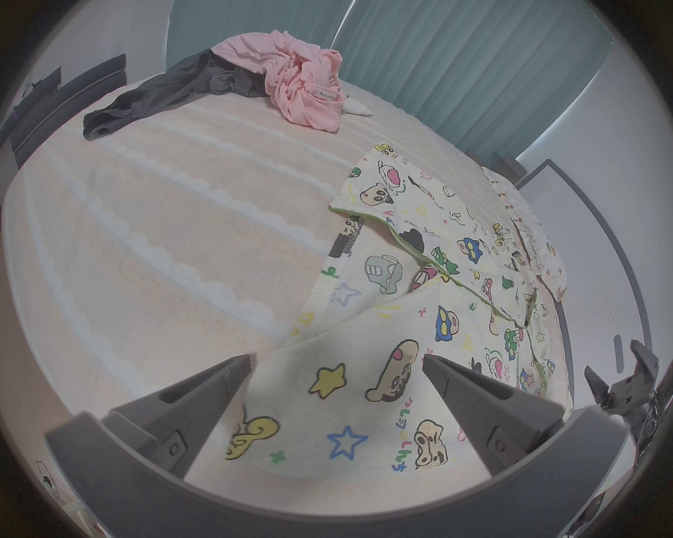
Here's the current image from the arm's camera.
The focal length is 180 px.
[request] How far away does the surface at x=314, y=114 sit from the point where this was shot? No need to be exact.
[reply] Estimated at 0.25 m.
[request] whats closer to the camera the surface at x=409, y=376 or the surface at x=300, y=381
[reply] The surface at x=300, y=381 is nearer the lens.
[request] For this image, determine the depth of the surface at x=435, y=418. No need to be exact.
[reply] Approximately 0.12 m.
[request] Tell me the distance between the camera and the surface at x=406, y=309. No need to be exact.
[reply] The surface at x=406, y=309 sits about 0.13 m away.
